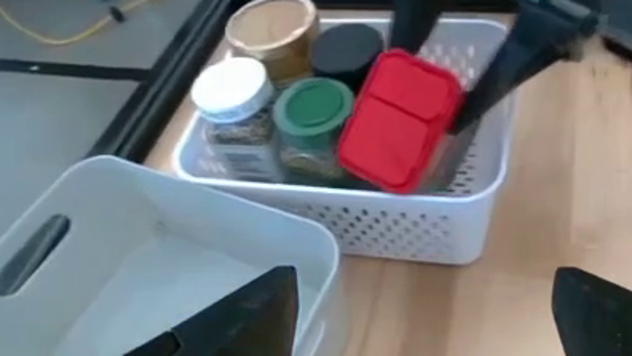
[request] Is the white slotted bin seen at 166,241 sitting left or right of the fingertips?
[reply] left
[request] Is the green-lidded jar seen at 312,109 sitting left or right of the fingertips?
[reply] left
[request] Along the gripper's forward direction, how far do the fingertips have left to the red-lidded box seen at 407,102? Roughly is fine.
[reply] 16 cm
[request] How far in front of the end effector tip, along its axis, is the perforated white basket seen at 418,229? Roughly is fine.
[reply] 17 cm
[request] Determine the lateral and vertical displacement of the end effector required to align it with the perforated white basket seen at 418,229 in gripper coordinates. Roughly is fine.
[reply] right 1 cm, down 6 cm
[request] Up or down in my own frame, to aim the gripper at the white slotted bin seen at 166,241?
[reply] down
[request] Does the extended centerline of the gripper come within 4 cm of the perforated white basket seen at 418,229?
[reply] no
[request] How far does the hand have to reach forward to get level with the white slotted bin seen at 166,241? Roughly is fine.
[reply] 24 cm
